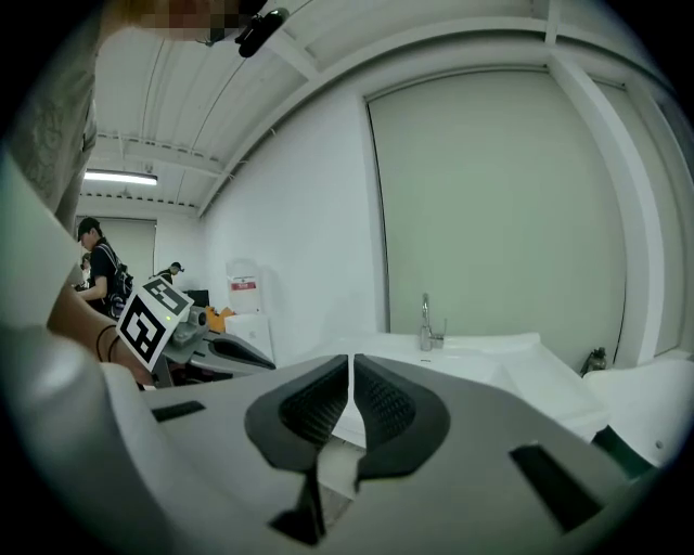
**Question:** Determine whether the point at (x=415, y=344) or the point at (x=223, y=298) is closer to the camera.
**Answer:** the point at (x=415, y=344)

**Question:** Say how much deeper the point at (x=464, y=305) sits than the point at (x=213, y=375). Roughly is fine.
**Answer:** 58 centimeters

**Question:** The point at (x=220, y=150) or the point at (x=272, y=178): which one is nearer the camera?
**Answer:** the point at (x=272, y=178)

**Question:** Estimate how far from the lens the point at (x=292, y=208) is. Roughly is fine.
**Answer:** 115 centimeters

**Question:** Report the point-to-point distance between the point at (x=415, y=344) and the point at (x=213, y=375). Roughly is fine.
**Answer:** 74 centimeters

